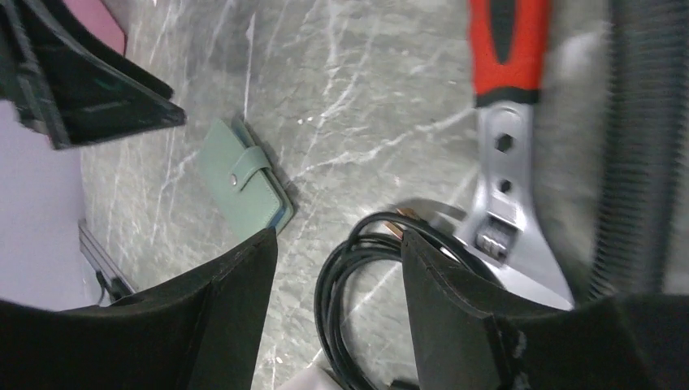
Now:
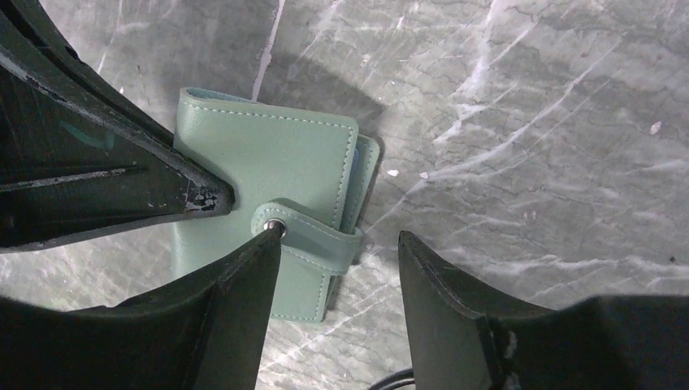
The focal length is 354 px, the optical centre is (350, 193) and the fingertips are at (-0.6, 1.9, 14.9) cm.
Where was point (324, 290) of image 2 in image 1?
[287, 205]
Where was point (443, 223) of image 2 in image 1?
[336, 139]
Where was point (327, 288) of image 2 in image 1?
[288, 203]
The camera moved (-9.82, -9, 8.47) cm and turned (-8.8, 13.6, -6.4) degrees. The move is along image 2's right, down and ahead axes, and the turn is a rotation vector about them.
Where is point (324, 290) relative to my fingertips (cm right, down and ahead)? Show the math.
Match in image 1: (287, 205)
Lens distortion: small
Without the rotation = (287, 205) rotated by (8.8, -13.6, 6.4) degrees = (196, 136)
Disparity in y = 136 - 290 = -154 px
Pixels from centre = 136 - 193 = -57 px
Depth = (focal length * move down - pixels from centre * move ahead) / disparity = (354 * (-9) - (-57) * 8.47) / (-154) = (-3186 - (-482.79)) / (-154) = -2703.21 / (-154) = 17.6 cm
Right of the camera = (x - centre x) * depth / focal length = (324 - 350) * 17.6 / 354 = -1.3 cm
Down from the camera = (y - centre y) * depth / focal length = (290 - 193) * 17.6 / 354 = 4.8 cm
Offset = (right, down, depth) - fingertips = (-1.3, 4.8, 17.6) - (-0.6, 1.9, 14.9) = (-0.7, 2.9, 2.7) cm
Would the fingertips close on that exact spot? no
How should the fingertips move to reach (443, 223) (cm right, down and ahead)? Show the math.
Match in image 1: (336, 139)
Lens distortion: small
Without the rotation = (336, 139) rotated by (8.8, -13.6, 6.4) degrees = (257, 72)
Disparity in x = 257 - 443 = -186 px
Pixels from centre = 257 - 350 = -93 px
Depth = (focal length * move right - pixels from centre * move ahead) / disparity = (354 * (-9.82) - (-93) * 8.47) / (-186) = (-3476.28 - (-787.71)) / (-186) = -2688.57 / (-186) = 14.5 cm
Right of the camera = (x - centre x) * depth / focal length = (443 - 350) * 14.5 / 354 = 3.8 cm
Down from the camera = (y - centre y) * depth / focal length = (223 - 193) * 14.5 / 354 = 1.2 cm
Offset = (right, down, depth) - fingertips = (3.8, 1.2, 14.5) - (-0.6, 1.9, 14.9) = (4.4, -0.7, -0.4) cm
Would the fingertips close on that exact spot? maybe
